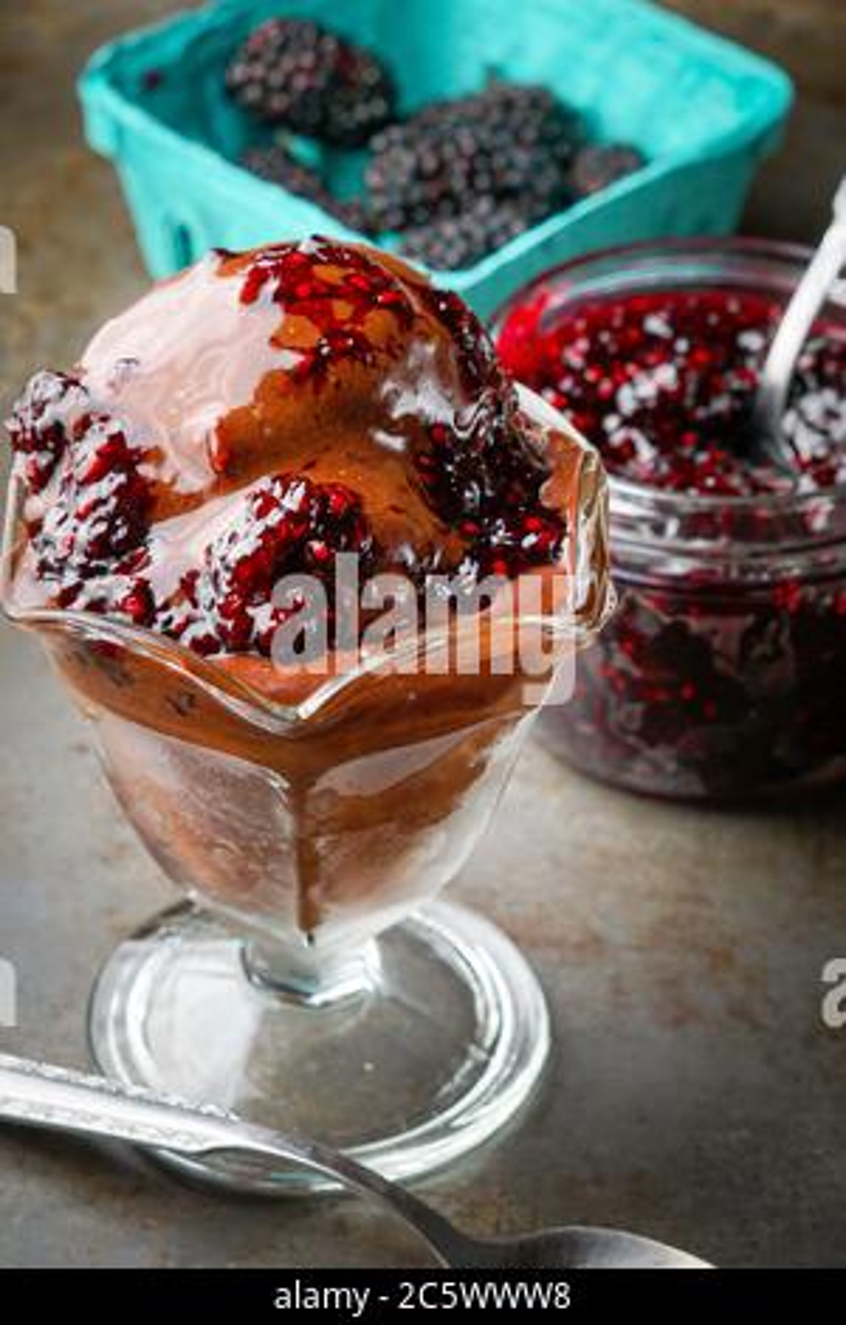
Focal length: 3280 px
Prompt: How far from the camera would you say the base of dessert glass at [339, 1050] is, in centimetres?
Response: I'd say 44.0 centimetres.

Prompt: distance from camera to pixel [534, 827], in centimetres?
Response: It's roughly 47.4 centimetres from the lens.

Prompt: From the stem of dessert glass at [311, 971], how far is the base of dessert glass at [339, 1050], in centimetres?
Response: roughly 1.1 centimetres

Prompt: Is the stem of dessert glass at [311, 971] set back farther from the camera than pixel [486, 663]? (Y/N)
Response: Y.

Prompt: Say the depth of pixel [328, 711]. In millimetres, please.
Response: It's roughly 370 millimetres from the lens.

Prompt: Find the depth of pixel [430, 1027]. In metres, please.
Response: That's 0.447 metres.

